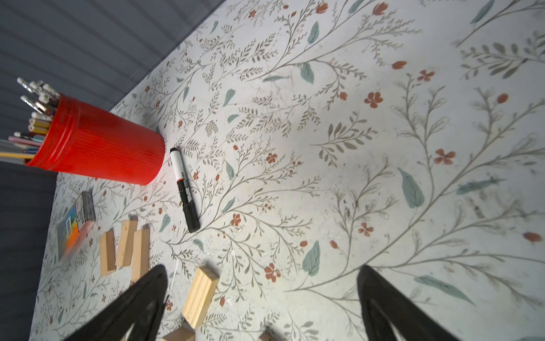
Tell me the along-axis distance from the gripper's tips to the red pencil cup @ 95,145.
203mm
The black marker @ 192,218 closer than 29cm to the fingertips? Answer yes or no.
yes
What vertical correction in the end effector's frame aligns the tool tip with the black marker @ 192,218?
103mm down
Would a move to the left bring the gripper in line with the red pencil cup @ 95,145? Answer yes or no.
yes
